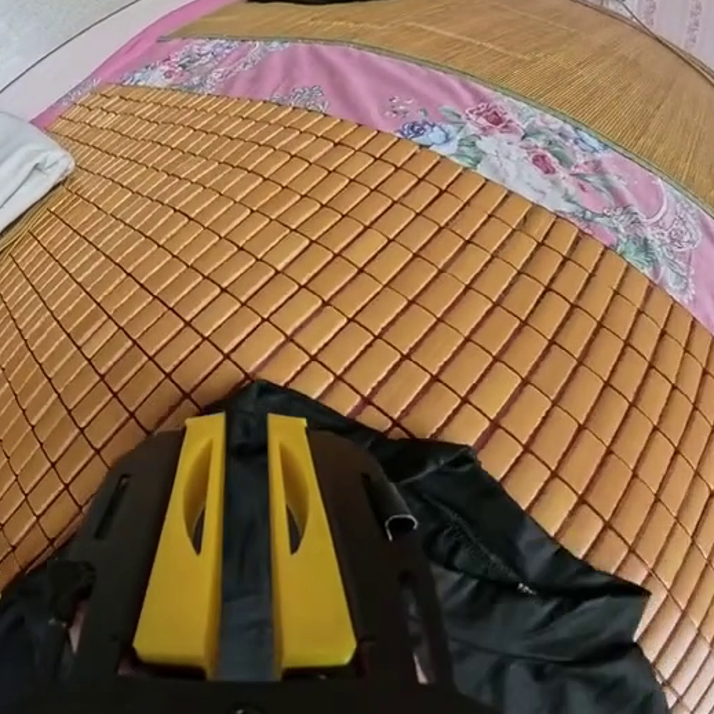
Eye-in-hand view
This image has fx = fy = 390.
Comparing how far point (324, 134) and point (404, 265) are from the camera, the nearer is point (404, 265).
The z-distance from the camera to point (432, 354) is 0.27m.
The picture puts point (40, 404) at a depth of 0.26m.
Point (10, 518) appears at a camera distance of 0.21m.
